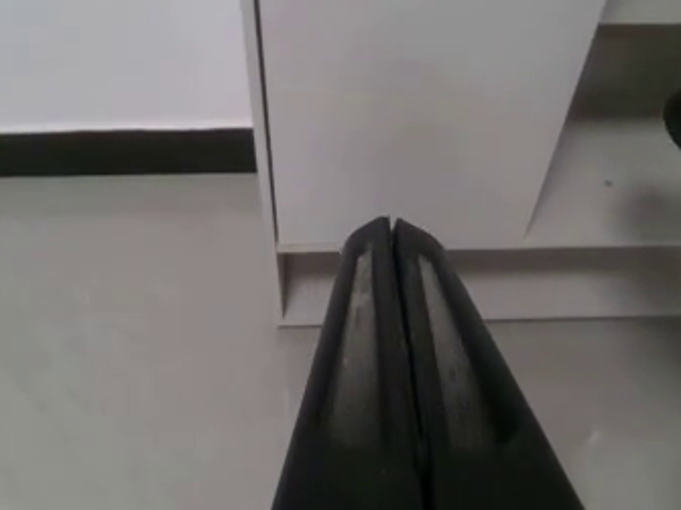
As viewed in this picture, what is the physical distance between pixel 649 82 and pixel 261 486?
1.998 feet

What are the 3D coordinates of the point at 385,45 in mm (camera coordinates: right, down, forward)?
(30, -145, 461)

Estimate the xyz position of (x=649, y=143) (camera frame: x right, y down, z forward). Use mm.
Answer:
(328, -119, 704)

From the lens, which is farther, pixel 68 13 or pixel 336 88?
pixel 68 13

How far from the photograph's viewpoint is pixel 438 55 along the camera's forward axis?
0.472 metres

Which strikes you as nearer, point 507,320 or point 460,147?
point 460,147

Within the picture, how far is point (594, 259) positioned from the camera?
2.518 ft

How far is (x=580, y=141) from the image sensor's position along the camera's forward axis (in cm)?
70.4

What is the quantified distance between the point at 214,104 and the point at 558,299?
456 mm

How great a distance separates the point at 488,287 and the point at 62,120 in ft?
1.755

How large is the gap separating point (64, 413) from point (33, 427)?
1.20 inches

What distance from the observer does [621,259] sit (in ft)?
2.543

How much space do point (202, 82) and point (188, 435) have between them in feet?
1.283

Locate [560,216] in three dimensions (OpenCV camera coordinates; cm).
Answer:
(21.4, -3.7, 64.6)

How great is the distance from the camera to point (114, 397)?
658 millimetres

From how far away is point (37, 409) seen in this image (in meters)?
0.647

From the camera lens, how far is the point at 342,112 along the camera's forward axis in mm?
500

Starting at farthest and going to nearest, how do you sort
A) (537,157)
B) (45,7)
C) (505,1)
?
1. (45,7)
2. (537,157)
3. (505,1)

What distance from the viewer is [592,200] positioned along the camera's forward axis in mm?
660

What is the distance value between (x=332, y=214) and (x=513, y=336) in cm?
27.6

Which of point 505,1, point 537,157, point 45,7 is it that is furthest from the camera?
point 45,7

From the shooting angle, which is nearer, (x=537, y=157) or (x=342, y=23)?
(x=342, y=23)

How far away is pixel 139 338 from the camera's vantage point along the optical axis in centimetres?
69.9
